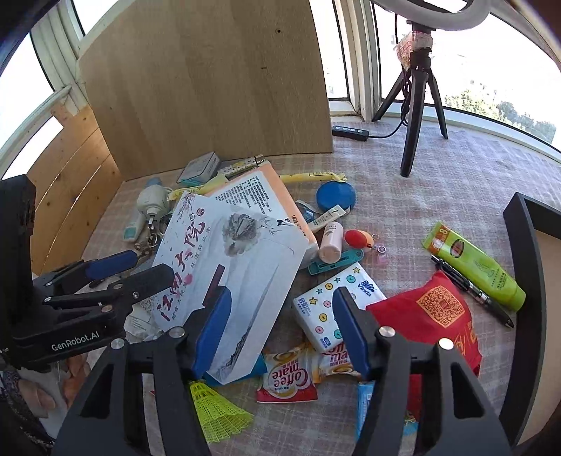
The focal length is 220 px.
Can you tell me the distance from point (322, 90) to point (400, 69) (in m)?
0.223

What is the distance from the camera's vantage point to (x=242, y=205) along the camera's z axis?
0.208 metres

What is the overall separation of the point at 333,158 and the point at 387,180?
92 millimetres

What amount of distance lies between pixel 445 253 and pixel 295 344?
18.6 cm

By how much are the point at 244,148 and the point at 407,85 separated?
0.288 meters

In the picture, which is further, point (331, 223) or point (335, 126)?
point (335, 126)

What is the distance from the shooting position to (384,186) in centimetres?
26.2

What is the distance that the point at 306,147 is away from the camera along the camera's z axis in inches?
12.81

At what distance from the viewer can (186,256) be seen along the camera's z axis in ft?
0.519

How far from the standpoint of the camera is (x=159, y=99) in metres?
0.299

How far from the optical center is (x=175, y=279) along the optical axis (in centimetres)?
15.6

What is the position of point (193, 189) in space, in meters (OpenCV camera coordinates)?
(-0.125, -0.063, 0.286)

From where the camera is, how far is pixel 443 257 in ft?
0.608

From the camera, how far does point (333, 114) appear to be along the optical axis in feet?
1.255

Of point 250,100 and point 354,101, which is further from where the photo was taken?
point 354,101

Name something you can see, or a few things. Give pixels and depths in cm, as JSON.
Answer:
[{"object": "small tripod", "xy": [417, 104], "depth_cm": 20.8}]

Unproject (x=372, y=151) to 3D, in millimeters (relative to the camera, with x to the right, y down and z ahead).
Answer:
(147, -132, 307)
